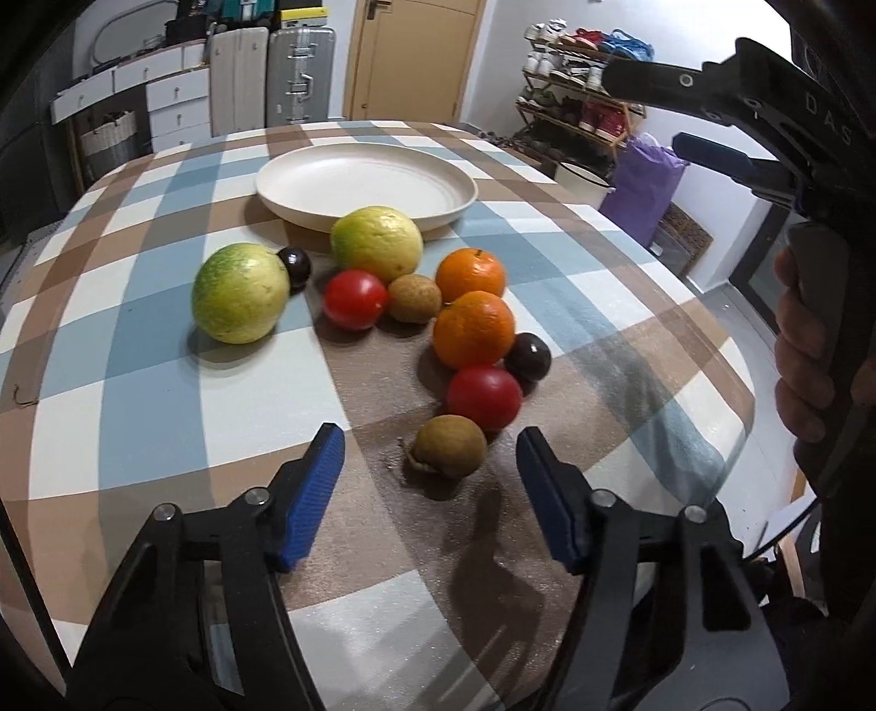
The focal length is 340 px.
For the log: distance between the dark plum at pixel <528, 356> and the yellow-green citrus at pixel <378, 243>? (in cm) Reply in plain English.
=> The dark plum at pixel <528, 356> and the yellow-green citrus at pixel <378, 243> are 9.5 centimetres apart.
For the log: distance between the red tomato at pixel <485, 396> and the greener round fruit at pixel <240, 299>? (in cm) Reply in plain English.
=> The red tomato at pixel <485, 396> and the greener round fruit at pixel <240, 299> are 11.2 centimetres apart.
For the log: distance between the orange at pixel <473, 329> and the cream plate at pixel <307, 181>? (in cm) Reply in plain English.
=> The orange at pixel <473, 329> and the cream plate at pixel <307, 181> are 24.7 centimetres apart.
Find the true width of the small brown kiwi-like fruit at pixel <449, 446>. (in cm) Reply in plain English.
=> A grasp on the small brown kiwi-like fruit at pixel <449, 446> requires a jaw opening of about 2.8 centimetres.
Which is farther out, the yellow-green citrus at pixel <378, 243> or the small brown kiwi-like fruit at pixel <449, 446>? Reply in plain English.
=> Comparing the yellow-green citrus at pixel <378, 243> with the small brown kiwi-like fruit at pixel <449, 446>, the object at greater depth is the yellow-green citrus.
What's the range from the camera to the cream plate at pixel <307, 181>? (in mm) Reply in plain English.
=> The z-distance from the camera to the cream plate at pixel <307, 181> is 285 millimetres.
